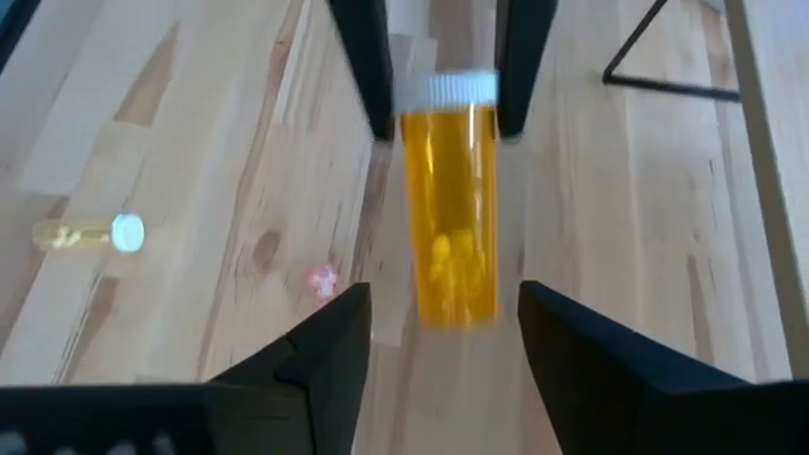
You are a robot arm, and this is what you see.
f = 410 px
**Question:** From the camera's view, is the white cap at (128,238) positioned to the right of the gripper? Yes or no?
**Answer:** No.

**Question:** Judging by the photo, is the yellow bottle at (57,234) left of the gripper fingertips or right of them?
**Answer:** Left.

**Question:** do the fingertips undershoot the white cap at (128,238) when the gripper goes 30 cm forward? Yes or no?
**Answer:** No.

